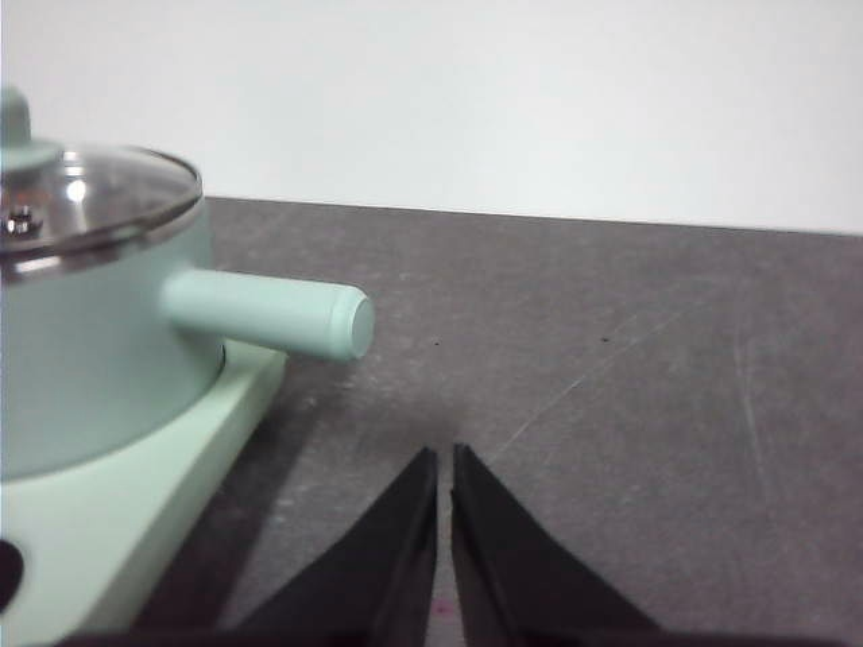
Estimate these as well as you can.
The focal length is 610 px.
Query: how much do we shift the wrist sideways to center the fingers on the steamer handle at [270, 313]
(Unit: cm)
Result: 7 centimetres to the left.
Query: How far ahead, along the approach direction, is the steamer handle at [270, 313] from the gripper fingers? (Unit: cm)
Result: 12 centimetres.
